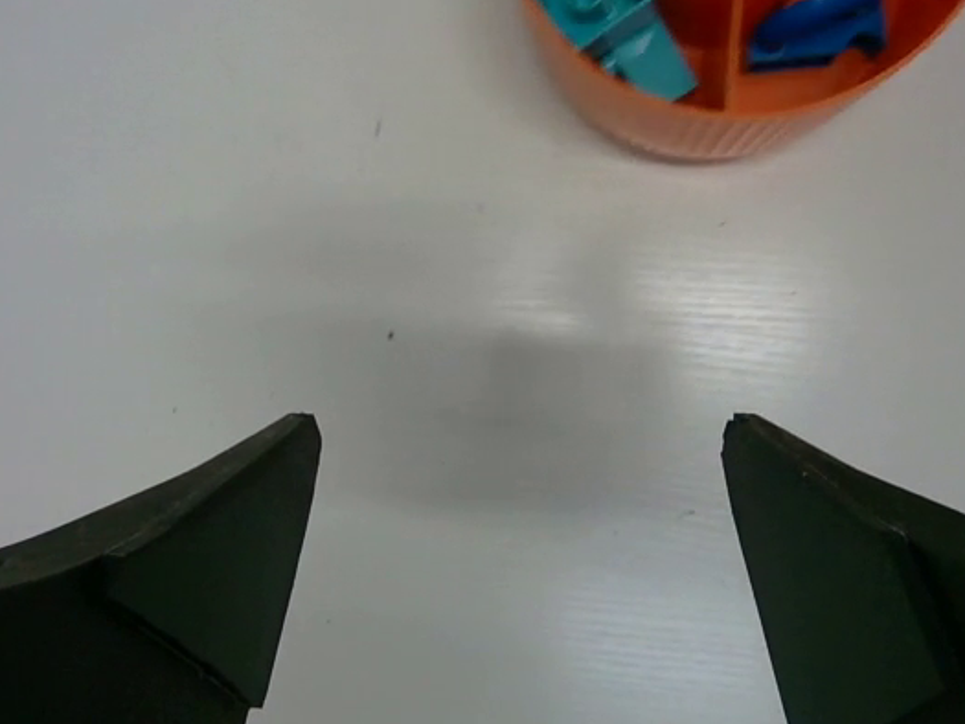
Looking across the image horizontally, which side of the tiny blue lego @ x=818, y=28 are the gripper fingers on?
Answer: Left.
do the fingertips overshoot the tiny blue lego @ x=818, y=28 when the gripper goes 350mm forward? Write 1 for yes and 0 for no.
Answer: 1
